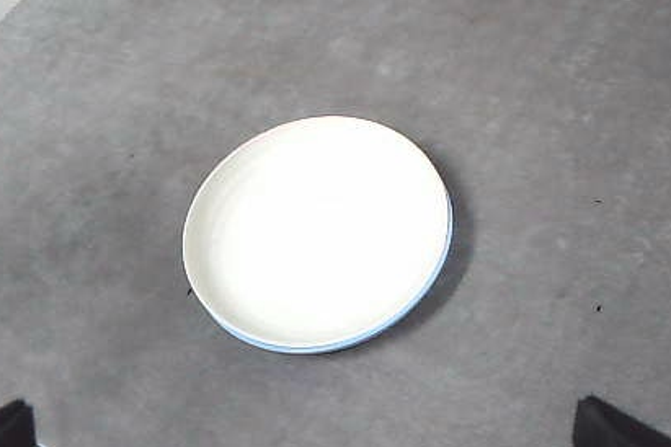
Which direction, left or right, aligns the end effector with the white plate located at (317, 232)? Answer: right
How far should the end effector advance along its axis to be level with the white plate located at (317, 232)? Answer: ~16.5 inches
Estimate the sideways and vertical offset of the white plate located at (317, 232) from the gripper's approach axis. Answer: right 0.4 inches, then down 4.7 inches
